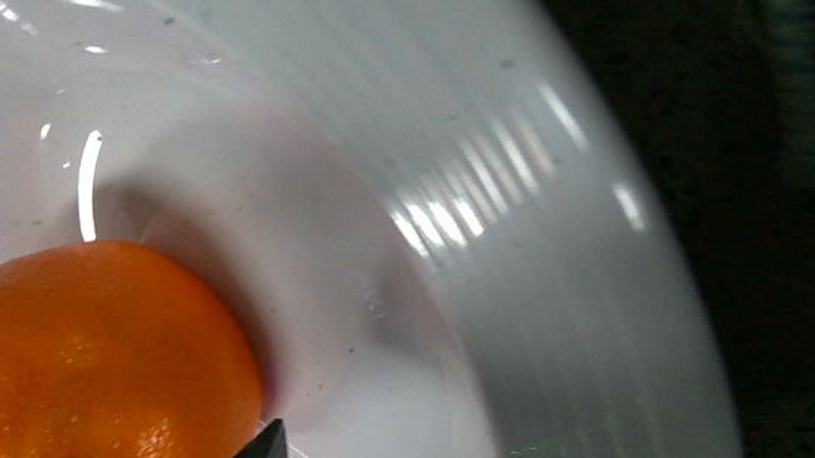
Query: Would lining up on the orange mean heading right?
(a) No
(b) Yes
Result: a
Query: What's the forward offset of the orange from the fingertips along the tool axis?
Result: 1.0 cm.
Query: What is the Euclidean distance from the gripper fingertips to the plate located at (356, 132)?
(a) 57.6 cm
(b) 26.7 cm
(c) 12.4 cm
(d) 5.7 cm
Result: d
